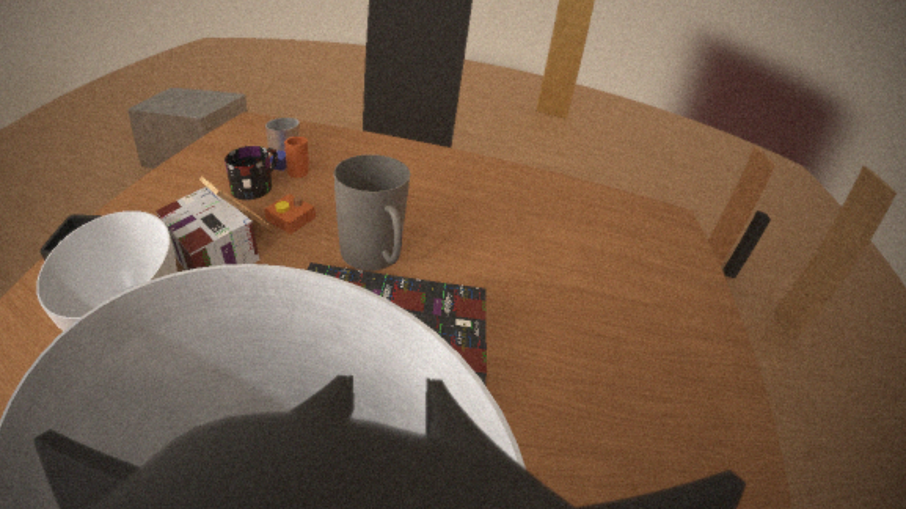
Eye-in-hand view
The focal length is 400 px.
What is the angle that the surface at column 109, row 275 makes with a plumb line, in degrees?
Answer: 38
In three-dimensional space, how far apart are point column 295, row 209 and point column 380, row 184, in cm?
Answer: 15
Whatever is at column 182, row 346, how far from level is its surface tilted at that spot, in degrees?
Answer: 89
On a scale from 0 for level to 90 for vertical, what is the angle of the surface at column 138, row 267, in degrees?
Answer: 52
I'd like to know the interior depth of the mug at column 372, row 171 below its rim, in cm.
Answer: 13
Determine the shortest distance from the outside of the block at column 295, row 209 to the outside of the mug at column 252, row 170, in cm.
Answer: 6
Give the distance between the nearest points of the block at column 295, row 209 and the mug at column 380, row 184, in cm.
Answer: 7
